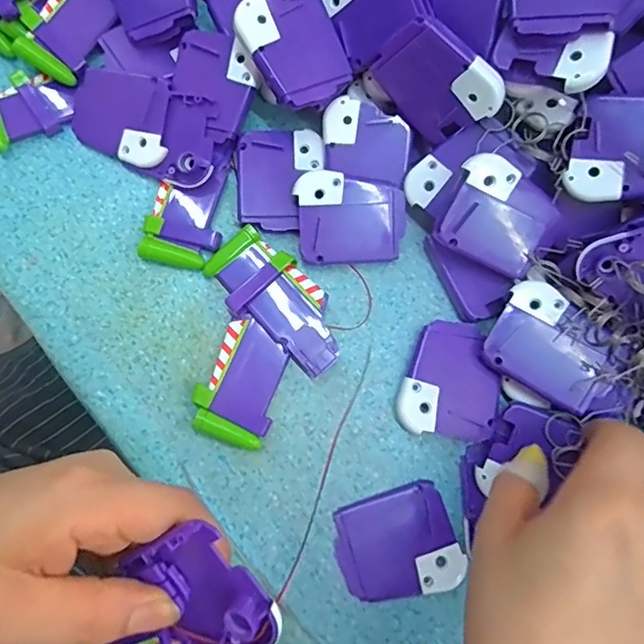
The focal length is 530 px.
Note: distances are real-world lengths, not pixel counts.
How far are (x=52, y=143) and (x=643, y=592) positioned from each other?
357 millimetres

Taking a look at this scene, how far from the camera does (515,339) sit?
292 millimetres

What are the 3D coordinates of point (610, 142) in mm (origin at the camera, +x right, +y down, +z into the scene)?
(143, -90, 264)

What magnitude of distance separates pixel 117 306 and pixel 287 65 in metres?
0.16

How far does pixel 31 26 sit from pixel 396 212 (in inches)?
9.57

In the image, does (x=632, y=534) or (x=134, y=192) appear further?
(x=134, y=192)

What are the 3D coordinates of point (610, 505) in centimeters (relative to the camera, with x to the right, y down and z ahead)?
(10.1, 6.3, 20.1)

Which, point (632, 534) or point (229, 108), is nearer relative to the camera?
point (632, 534)

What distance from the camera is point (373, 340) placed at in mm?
309

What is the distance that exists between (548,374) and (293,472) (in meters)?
0.14

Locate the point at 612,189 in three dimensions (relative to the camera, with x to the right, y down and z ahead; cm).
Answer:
(14.4, -6.7, 26.6)

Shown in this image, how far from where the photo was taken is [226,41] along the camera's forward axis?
0.29 metres

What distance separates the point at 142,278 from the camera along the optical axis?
30.3 cm

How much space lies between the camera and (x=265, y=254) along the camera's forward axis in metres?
0.30

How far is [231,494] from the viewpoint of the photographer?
0.961ft

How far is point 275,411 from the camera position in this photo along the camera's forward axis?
11.85 inches

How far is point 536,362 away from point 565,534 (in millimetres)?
103

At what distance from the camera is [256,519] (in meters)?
0.29

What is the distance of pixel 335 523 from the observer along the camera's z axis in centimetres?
29.5

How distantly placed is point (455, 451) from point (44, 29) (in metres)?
0.34

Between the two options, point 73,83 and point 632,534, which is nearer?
point 632,534
